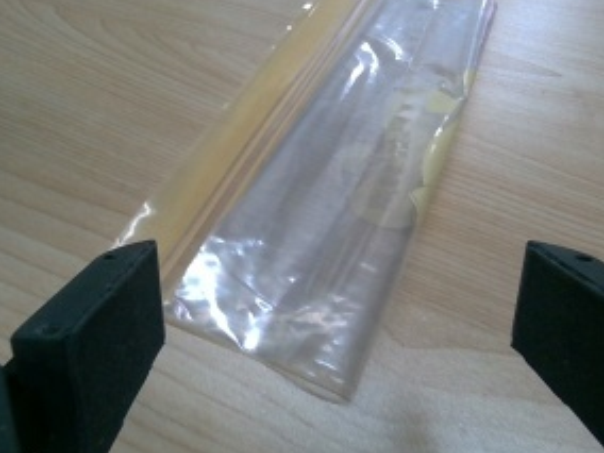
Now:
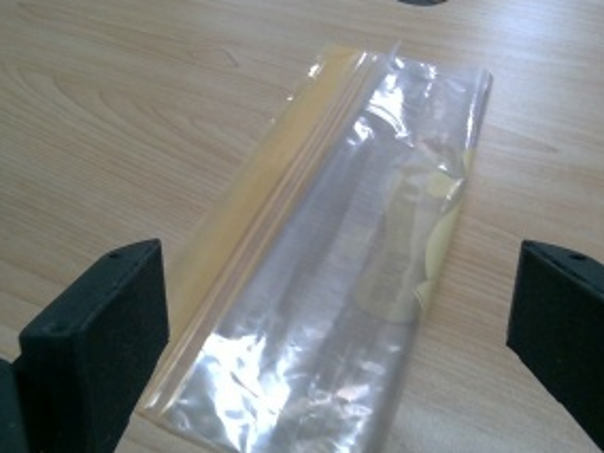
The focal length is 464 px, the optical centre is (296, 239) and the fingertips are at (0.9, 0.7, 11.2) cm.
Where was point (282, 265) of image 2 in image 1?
[280, 176]
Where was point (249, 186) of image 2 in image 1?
[249, 105]
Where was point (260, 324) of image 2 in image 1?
[258, 229]
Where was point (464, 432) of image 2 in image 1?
[456, 327]
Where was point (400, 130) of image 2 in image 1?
[401, 55]
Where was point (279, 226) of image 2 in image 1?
[277, 141]
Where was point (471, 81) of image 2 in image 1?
[474, 10]
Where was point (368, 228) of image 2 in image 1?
[367, 144]
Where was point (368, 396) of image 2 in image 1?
[362, 294]
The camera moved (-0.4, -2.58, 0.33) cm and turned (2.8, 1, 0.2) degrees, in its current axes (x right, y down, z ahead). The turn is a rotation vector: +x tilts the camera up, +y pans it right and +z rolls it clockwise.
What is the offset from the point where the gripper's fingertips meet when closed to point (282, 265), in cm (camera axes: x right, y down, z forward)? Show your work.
Same point in image 1: (280, 176)
Lens distortion: small
With the camera's turn undone = (280, 176) rotated by (-2.8, -1, -0.2) degrees = (272, 199)
Disparity in y = 199 − 265 = -66 px
Pixels from centre = 199 − 239 = -40 px
Depth = (focal length × move down − pixels from centre × move ahead) / disparity = (464 × (-2.58) − (-40) × 0.33) / (-66) = (-1197.12 − (-13.2)) / (-66) = -1183.92 / (-66) = 17.9 cm
Right of the camera = (x − centre x) × depth / focal length = (282 − 296) × 17.9 / 464 = -0.5 cm
Down from the camera = (y − centre y) × depth / focal length = (265 − 239) × 17.9 / 464 = 1.0 cm
From the fingertips = (right, down, depth) − fingertips = (-0.5, 1.0, 17.9) − (0.9, 0.7, 11.2) = (-1.4, 0.3, 6.7) cm
If I closed now, would that point be between the fingertips? no
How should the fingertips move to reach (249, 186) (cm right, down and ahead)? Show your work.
Same point in image 1: (249, 105)
Lens distortion: small
With the camera's turn undone = (249, 105) rotated by (-2.8, -1, -0.2) degrees = (241, 129)
Disparity in y = 129 − 186 = -57 px
Pixels from centre = 129 − 239 = -110 px
Depth = (focal length × move down − pixels from centre × move ahead) / disparity = (464 × (-2.58) − (-110) × 0.33) / (-57) = (-1197.12 − (-36.3)) / (-57) = -1160.82 / (-57) = 20.4 cm
Right of the camera = (x − centre x) × depth / focal length = (249 − 296) × 20.4 / 464 = -2.1 cm
Down from the camera = (y − centre y) × depth / focal length = (186 − 239) × 20.4 / 464 = -2.3 cm
From the fingertips = (right, down, depth) − fingertips = (-2.1, -2.3, 20.4) − (0.9, 0.7, 11.2) = (-3.0, -3.0, 9.2) cm
If I closed now, would that point be between the fingertips? no
